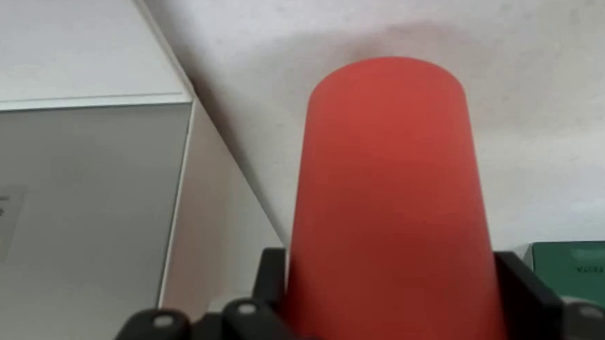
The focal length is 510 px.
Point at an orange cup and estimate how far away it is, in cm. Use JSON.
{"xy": [390, 203], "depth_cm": 14.5}
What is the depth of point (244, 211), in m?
0.303
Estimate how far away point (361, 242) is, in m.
0.141
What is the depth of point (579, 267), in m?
0.396
